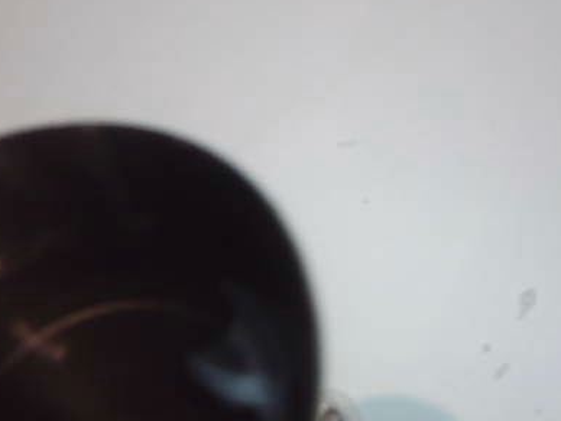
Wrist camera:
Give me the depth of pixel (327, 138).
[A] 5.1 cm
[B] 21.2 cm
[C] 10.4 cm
[B]
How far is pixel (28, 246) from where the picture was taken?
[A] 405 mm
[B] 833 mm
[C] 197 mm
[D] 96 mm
[C]
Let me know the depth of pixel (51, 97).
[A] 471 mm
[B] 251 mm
[B]
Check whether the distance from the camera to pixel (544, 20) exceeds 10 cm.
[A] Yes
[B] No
[A]
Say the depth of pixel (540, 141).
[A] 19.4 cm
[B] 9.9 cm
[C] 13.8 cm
[A]
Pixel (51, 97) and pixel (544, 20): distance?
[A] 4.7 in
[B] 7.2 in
[B]
